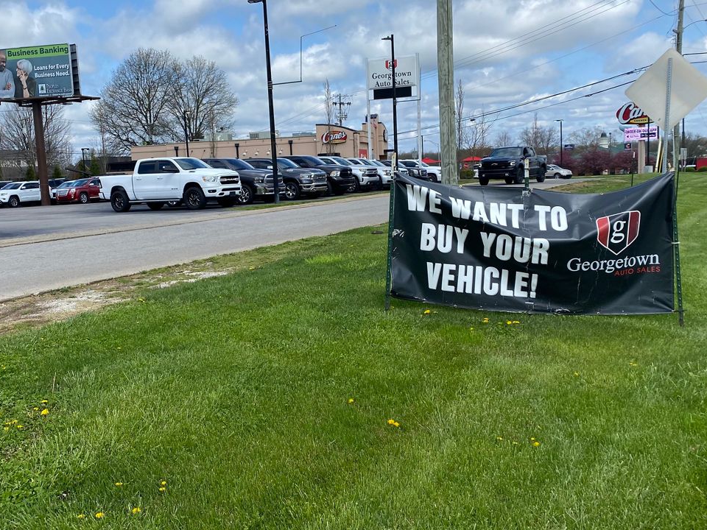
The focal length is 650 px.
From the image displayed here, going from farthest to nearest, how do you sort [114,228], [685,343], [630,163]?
1. [630,163]
2. [114,228]
3. [685,343]

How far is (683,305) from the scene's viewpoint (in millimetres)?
6855

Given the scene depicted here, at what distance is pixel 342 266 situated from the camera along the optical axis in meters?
8.99

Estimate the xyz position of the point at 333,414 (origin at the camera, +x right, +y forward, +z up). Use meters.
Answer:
(-0.12, 3.94, -0.91)

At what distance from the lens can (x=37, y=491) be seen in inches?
121

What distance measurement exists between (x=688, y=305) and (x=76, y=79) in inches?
1658

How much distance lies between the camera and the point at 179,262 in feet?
35.1

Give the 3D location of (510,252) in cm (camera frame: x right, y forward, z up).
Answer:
(145, 608, 11)

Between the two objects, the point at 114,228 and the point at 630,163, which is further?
the point at 630,163

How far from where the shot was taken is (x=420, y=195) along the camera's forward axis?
6.13 metres

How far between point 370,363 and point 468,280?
173cm

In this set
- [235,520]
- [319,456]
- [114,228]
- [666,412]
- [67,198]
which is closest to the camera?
[235,520]

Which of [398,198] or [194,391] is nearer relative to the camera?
[194,391]

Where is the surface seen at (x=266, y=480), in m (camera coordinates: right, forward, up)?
(-0.43, 3.17, -1.06)

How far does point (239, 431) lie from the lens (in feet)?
12.2

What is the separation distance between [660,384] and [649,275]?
1.77 meters

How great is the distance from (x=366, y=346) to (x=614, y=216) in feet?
8.47

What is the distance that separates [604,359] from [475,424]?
1.72m

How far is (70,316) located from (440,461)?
4731 mm

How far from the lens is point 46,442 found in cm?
352

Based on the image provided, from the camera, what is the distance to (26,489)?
3.09 metres

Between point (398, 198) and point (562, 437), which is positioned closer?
point (562, 437)

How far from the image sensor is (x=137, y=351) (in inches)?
203
